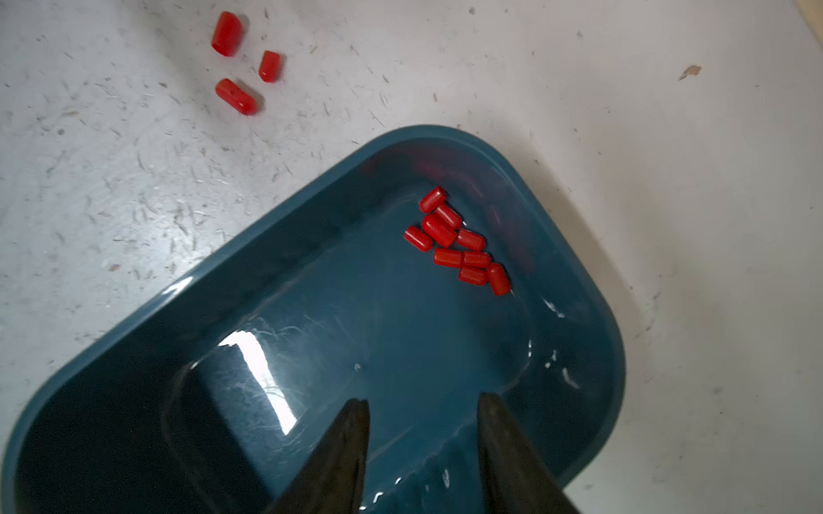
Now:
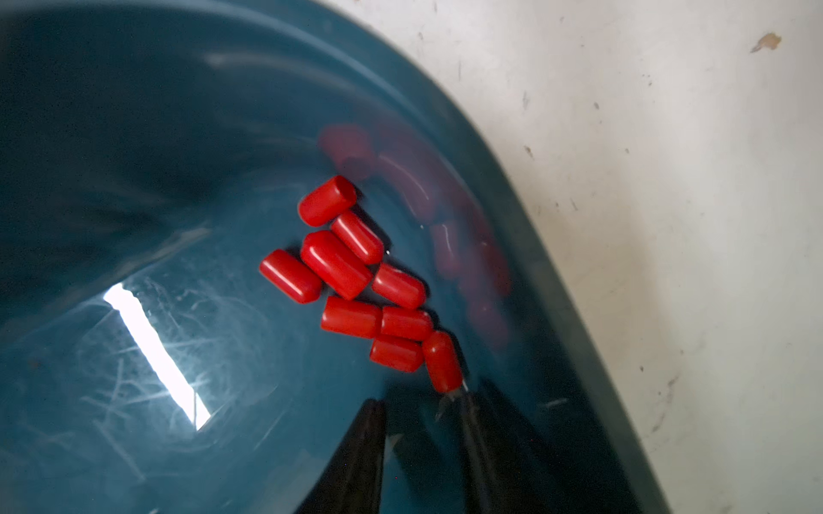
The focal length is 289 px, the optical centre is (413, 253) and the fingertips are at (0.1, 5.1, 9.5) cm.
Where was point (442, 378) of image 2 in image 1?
[498, 287]
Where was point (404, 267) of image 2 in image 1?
[472, 229]
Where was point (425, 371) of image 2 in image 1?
[489, 284]
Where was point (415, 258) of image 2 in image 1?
[478, 225]
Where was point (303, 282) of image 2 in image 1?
[424, 239]
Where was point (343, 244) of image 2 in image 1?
[441, 219]
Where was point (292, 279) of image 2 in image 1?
[419, 238]
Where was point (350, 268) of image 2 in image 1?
[446, 231]
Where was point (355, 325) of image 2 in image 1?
[451, 260]
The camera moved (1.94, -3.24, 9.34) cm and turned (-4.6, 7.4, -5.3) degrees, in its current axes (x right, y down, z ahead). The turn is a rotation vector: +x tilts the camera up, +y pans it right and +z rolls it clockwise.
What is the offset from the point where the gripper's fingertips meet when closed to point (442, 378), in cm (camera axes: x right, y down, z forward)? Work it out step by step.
Same point in image 1: (498, 287)
Lens distortion: small
Corrected for the turn = (498, 287) rotated by (4.6, -7.4, 5.3) degrees = (456, 269)
Shift in y = 269 - 378 = -109 px
Pixels from centre = 269 - 253 = 16 px
Depth = (focal length · move down - pixels from centre · move ahead) / shift = (289 · (-3.24) - 16 · 9.34) / (-109) = (-936.36 - 149.44) / (-109) = -1085.8 / (-109) = 10.0 cm
Right of the camera ≈ 1.0 cm
Down from the camera ≈ 4.0 cm
From the fingertips = (right, down, depth) - fingertips = (1.0, 4.0, 10.0) - (0.1, 5.1, 9.5) = (0.9, -1.1, 0.5) cm
Would the fingertips close on that exact spot? maybe
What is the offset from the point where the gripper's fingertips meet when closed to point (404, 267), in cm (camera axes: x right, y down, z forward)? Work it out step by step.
Same point in image 1: (472, 229)
Lens distortion: small
Corrected for the turn = (472, 229) rotated by (4.6, -7.4, 5.3) degrees = (437, 210)
Shift in y = 210 - 267 = -57 px
Pixels from centre = 210 - 253 = -43 px
Depth = (focal length · move down - pixels from centre · move ahead) / shift = (289 · (-3.24) - (-43) · 9.34) / (-57) = (-936.36 - (-401.62)) / (-57) = -534.74 / (-57) = 9.4 cm
Right of the camera = (x - centre x) · depth / focal length = (404 - 413) · 9.4 / 289 = -0.3 cm
Down from the camera = (y - centre y) · depth / focal length = (267 - 253) · 9.4 / 289 = 0.5 cm
From the fingertips = (right, down, depth) - fingertips = (-0.3, 0.5, 9.4) - (0.1, 5.1, 9.5) = (-0.4, -4.6, -0.1) cm
Would the fingertips close on that exact spot? no
